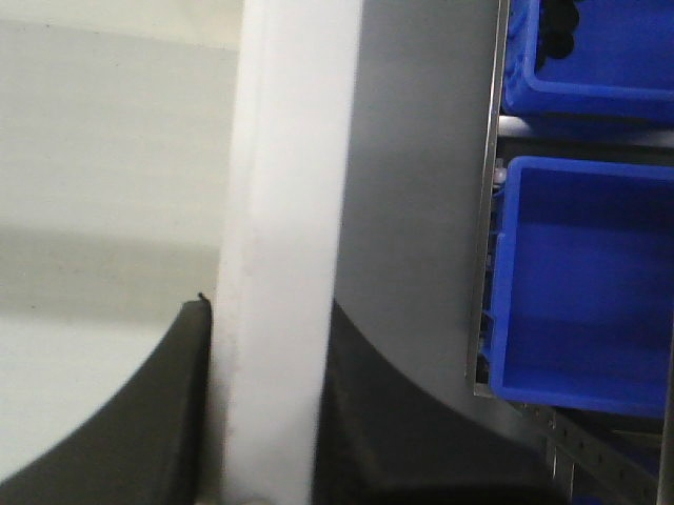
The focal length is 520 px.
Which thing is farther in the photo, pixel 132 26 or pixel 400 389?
pixel 132 26

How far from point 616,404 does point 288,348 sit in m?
0.942

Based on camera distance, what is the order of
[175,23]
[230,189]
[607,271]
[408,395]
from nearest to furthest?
[408,395] → [230,189] → [175,23] → [607,271]

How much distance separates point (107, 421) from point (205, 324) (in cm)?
3.6

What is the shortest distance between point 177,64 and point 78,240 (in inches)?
4.39

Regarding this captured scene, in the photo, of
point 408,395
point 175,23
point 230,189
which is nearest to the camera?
point 408,395

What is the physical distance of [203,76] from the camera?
30.2 cm

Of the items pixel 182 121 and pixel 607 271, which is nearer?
pixel 182 121

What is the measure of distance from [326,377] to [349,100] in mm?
46

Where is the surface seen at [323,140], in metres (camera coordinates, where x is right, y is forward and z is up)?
(-0.002, 0.085, 0.015)

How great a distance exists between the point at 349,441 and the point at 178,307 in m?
0.284

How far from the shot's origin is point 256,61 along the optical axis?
0.086 m

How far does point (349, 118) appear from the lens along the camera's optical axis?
0.088 m

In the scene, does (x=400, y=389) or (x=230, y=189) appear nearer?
(x=400, y=389)

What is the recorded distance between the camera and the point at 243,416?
8.2 cm

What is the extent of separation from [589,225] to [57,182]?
32.20 inches

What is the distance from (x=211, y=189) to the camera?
320 mm

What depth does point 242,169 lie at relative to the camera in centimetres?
8.9

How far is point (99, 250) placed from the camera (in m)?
0.286

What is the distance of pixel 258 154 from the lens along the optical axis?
0.267 feet

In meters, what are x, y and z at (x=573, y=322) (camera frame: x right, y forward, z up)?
(0.376, 0.830, -0.140)

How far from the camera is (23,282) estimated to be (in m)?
0.296

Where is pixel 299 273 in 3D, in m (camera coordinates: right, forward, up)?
(-0.006, 0.084, -0.006)
